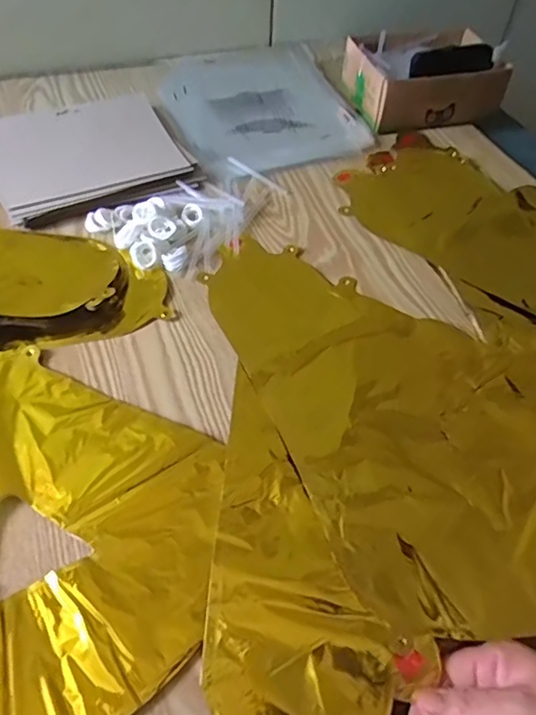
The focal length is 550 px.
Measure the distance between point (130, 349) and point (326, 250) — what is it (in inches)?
8.86

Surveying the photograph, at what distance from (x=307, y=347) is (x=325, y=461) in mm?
108

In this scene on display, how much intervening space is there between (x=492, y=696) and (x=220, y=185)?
524 millimetres

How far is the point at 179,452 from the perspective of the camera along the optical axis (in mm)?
411

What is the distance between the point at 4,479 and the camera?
39.4cm

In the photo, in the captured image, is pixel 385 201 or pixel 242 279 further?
pixel 385 201

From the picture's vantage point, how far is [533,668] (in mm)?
307

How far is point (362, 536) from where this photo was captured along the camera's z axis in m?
0.37

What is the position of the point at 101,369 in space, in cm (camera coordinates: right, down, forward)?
(-13.9, 1.0, 46.0)

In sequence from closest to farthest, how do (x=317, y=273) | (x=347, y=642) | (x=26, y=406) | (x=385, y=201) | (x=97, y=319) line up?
(x=347, y=642) < (x=26, y=406) < (x=97, y=319) < (x=317, y=273) < (x=385, y=201)

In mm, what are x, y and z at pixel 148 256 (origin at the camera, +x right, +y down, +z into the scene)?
(-116, -99, 529)

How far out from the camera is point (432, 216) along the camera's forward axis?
0.61 meters

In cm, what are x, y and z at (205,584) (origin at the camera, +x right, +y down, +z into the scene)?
(-4.0, 14.4, 35.4)

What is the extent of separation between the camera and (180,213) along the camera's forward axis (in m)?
0.57

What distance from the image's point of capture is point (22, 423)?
422 mm

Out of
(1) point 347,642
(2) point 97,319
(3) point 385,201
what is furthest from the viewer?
(3) point 385,201

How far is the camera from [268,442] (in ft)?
1.38

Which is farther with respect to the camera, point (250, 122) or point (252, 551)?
point (250, 122)

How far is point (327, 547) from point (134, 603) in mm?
126

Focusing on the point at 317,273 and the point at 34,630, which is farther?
the point at 317,273

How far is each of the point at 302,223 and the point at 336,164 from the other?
0.12 meters

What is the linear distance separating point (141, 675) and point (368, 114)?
0.67 m

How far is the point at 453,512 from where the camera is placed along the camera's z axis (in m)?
0.40
